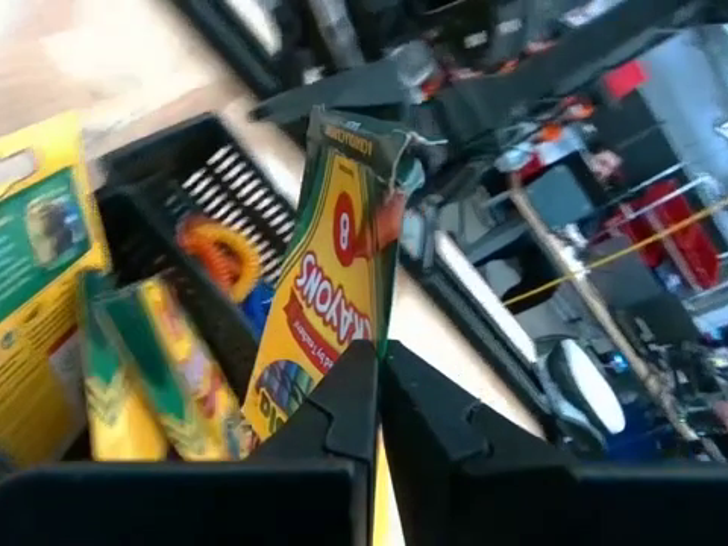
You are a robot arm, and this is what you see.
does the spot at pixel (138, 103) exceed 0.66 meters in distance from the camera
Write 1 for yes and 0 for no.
0

